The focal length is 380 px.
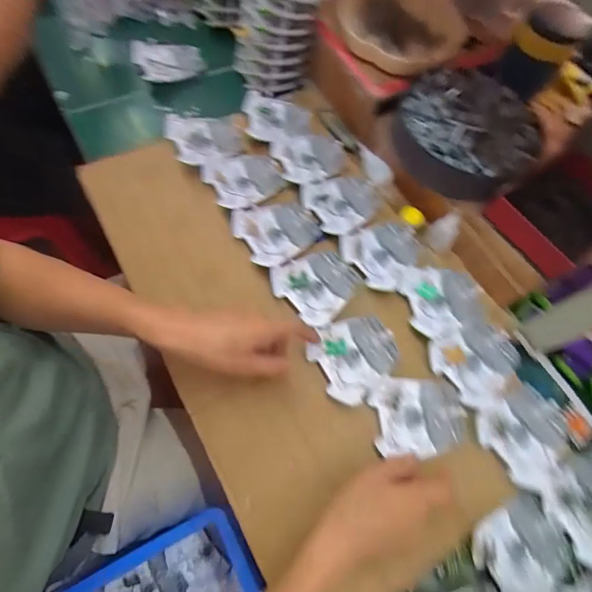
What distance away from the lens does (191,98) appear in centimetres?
65.5

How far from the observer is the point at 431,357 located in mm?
490

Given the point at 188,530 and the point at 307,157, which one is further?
the point at 307,157

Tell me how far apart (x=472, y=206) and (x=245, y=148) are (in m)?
0.35

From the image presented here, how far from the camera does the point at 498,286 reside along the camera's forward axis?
1.789 ft

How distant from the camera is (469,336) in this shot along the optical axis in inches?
20.06

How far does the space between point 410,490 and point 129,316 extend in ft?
1.08

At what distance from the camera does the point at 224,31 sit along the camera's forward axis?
2.293 ft

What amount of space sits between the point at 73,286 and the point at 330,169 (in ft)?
1.30

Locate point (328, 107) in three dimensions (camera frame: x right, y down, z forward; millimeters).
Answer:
(58, -336, 681)

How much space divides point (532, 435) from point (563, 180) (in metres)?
0.35

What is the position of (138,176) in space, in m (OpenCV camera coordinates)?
(-0.234, -0.176, 0.567)

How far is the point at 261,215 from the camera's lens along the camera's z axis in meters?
0.55

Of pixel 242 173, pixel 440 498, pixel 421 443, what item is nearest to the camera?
pixel 440 498

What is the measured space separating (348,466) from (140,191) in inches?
18.48

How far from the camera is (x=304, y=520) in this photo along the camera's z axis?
1.325ft

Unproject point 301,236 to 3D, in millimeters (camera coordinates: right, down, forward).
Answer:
(7, -86, 552)

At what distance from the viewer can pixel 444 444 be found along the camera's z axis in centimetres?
45.2

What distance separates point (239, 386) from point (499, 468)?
31.5 centimetres

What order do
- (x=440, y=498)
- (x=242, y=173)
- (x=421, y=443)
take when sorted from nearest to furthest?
(x=440, y=498), (x=421, y=443), (x=242, y=173)

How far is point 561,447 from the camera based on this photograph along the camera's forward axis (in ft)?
1.50

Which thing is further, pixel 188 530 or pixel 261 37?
pixel 261 37

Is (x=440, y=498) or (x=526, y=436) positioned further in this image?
(x=526, y=436)
